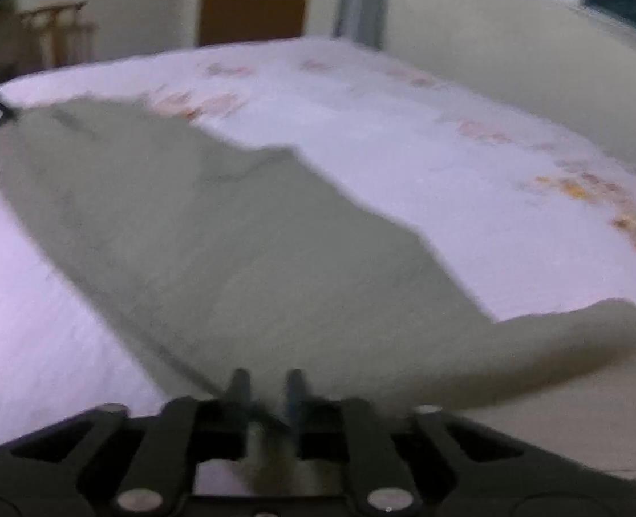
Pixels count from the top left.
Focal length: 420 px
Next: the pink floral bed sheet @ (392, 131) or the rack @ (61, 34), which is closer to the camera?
The pink floral bed sheet

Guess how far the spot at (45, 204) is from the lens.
About 292 millimeters

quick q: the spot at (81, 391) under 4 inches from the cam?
No

